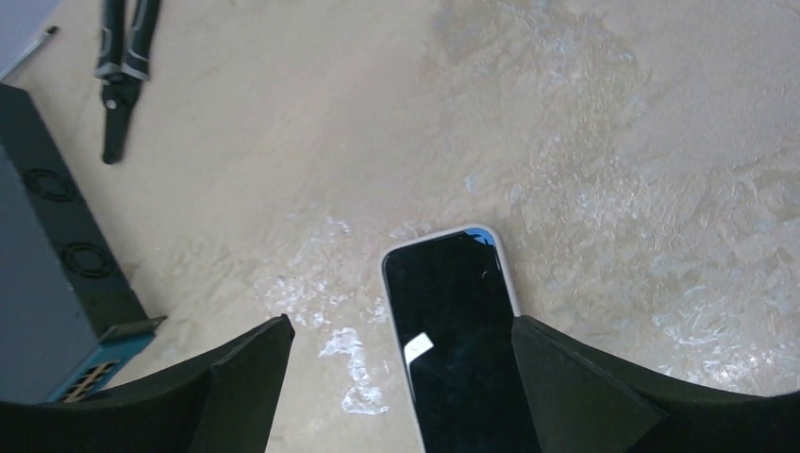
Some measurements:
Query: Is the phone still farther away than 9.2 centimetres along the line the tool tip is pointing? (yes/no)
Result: no
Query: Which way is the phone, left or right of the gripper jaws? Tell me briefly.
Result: Should be right.
